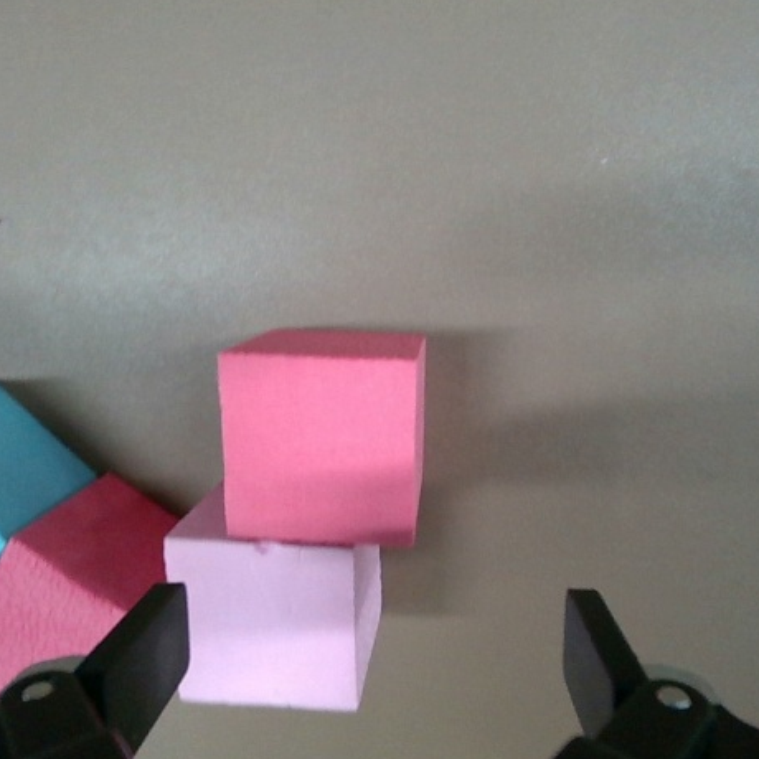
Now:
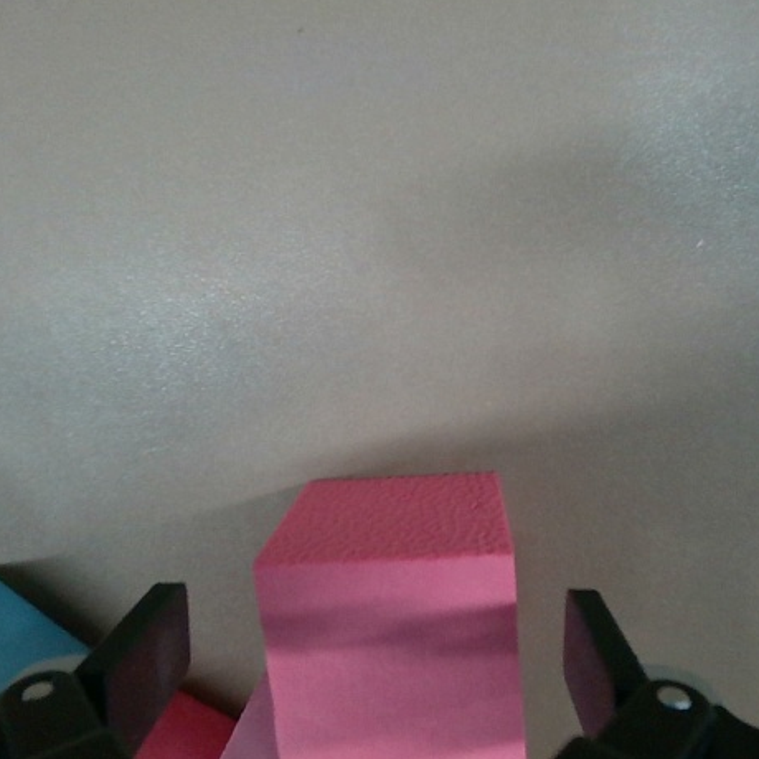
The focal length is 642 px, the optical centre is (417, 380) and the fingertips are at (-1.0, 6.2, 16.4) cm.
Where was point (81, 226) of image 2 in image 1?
[106, 95]
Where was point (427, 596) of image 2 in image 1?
[351, 389]
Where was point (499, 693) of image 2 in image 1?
[396, 486]
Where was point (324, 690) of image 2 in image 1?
[264, 461]
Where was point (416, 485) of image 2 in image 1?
[357, 334]
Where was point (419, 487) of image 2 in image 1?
[360, 335]
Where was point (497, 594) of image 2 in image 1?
[402, 391]
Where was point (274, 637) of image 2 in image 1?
[229, 414]
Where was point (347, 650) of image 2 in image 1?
[284, 430]
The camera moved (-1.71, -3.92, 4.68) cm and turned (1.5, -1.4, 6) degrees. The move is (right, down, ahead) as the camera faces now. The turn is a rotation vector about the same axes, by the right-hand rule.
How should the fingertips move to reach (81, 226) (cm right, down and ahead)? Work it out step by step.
Same point in image 1: (106, 95)
Lens distortion: small
Without the rotation = (106, 95) rotated by (-1.5, 1.4, -6) degrees = (102, 150)
Disparity in y = 150 - 226 = -76 px
Pixels from centre = 150 - 380 = -230 px
Depth = (focal length * move down - pixels from centre * move ahead) / disparity = (642 * (-3.92) - (-230) * 4.68) / (-76) = (-2516.64 - (-1076.4)) / (-76) = -1440.24 / (-76) = 19.0 cm
Right of the camera = (x - centre x) * depth / focal length = (81 - 417) * 19.0 / 642 = -9.9 cm
Down from the camera = (y - centre y) * depth / focal length = (226 - 380) * 19.0 / 642 = -4.6 cm
Offset = (right, down, depth) - fingertips = (-9.9, -4.6, 19.0) - (-1.0, 6.2, 16.4) = (-8.9, -10.8, 2.6) cm
Is that point where the fingertips would close? no
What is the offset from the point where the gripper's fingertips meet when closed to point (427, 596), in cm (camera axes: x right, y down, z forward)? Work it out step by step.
Same point in image 1: (351, 389)
Lens distortion: small
Without the rotation = (351, 389) rotated by (-1.5, 1.4, -6) degrees = (369, 412)
Disparity in y = 412 - 596 = -184 px
Pixels from centre = 412 - 380 = 32 px
Depth = (focal length * move down - pixels from centre * move ahead) / disparity = (642 * (-3.92) - 32 * 4.68) / (-184) = (-2516.64 - 149.76) / (-184) = -2666.4 / (-184) = 14.5 cm
Right of the camera = (x - centre x) * depth / focal length = (427 - 417) * 14.5 / 642 = 0.2 cm
Down from the camera = (y - centre y) * depth / focal length = (596 - 380) * 14.5 / 642 = 4.9 cm
Offset = (right, down, depth) - fingertips = (0.2, 4.9, 14.5) - (-1.0, 6.2, 16.4) = (1.2, -1.3, -1.9) cm
Is that point where the fingertips would close? maybe
